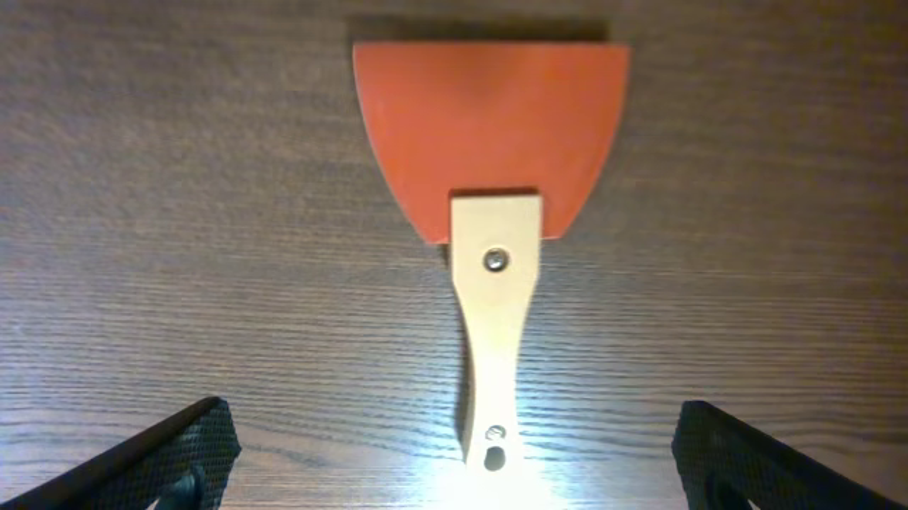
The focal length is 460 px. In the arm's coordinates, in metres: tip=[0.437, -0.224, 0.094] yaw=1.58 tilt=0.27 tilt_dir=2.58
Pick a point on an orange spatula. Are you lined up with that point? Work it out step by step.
Orange spatula: at (493, 114)
Spot straight below the gripper: (414, 289)
Offset right in the picture ≈ 0.029 m
Offset up in the picture ≈ 0.070 m
Picture right, in the arm's axes = (cos(yaw), sin(yaw)) = (cos(1.58), sin(1.58)) = (-0.009, 1.000)
Picture up, in the arm's axes = (-sin(yaw), cos(yaw)) = (-1.000, -0.009)
Move = offset right * picture right + offset up * picture up = 0.029 * (-0.009, 1.000) + 0.070 * (-1.000, -0.009) = (-0.070, 0.028) m
Goal = tip + move = (0.437, -0.224) + (-0.070, 0.028) = (0.367, -0.196) m
Distance to move = sqrt((-0.070)^2 + 0.028^2) = 0.075 m
Lined up (within 0.02 m)? 0.075 >= 0.02, so no
